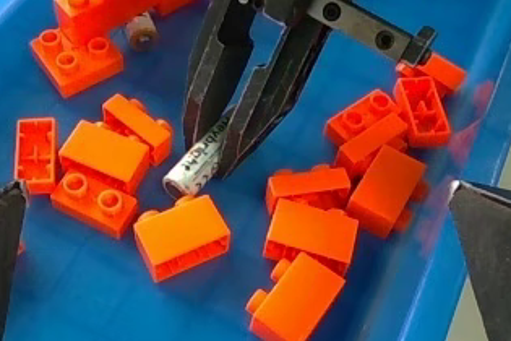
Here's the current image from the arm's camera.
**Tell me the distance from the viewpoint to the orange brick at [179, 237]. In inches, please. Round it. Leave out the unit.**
9

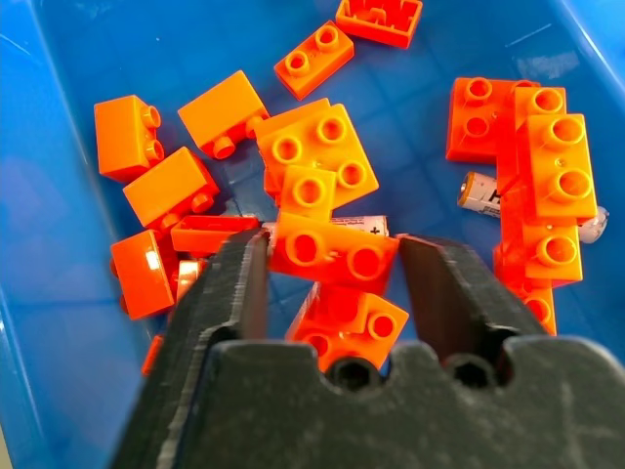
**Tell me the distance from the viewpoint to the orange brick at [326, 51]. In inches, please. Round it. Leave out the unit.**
6

